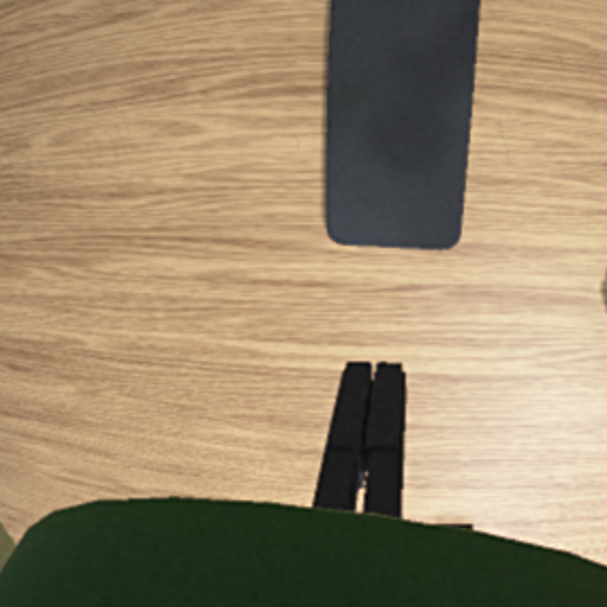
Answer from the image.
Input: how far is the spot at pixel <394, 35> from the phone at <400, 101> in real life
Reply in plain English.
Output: Close to 0.036 metres.
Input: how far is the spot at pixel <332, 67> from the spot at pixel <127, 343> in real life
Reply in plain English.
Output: Close to 0.243 metres.
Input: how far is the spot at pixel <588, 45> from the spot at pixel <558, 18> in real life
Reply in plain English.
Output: Close to 0.023 metres.
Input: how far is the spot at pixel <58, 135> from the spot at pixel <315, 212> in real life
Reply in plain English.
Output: Close to 0.186 metres.
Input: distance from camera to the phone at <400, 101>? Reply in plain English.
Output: That's 0.242 metres.
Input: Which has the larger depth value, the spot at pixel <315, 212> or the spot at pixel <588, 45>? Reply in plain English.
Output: The spot at pixel <315, 212> lies farther out.
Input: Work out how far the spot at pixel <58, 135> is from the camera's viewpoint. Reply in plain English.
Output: The camera is 0.301 metres from the spot at pixel <58, 135>.
